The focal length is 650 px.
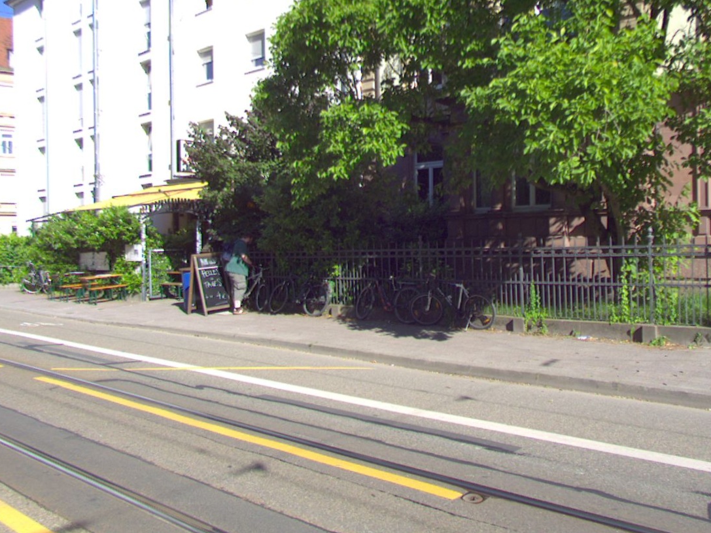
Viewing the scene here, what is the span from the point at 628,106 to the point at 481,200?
9.36 m

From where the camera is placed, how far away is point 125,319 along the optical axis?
15.6m

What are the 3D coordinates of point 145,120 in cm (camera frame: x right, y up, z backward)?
(-938, 638, -2949)

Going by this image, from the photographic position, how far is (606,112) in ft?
25.6

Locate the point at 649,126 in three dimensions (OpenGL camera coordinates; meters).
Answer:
(3.59, 1.66, -7.73)

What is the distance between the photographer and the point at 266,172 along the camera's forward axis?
60.5 ft

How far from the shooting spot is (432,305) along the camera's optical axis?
470 inches

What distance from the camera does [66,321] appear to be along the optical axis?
16.3 m

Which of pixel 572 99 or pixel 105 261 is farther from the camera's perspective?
pixel 105 261

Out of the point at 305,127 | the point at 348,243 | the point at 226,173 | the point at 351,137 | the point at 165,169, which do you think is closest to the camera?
the point at 351,137

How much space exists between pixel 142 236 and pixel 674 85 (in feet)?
48.6

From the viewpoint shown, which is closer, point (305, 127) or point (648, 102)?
point (648, 102)

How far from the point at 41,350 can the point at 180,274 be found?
9.15 metres

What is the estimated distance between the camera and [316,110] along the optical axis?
12.9 meters

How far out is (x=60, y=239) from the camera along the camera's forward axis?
831 inches

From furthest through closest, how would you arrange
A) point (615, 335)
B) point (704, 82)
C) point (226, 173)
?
point (226, 173) → point (615, 335) → point (704, 82)

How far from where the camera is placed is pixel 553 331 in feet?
34.8

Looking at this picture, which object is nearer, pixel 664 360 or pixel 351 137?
pixel 664 360

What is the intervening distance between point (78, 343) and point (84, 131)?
979 inches

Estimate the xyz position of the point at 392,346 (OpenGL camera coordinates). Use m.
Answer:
(0.60, -1.22, -10.27)

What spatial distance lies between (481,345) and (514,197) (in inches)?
267

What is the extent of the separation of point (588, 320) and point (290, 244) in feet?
22.4

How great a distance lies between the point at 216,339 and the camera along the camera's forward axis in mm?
12350
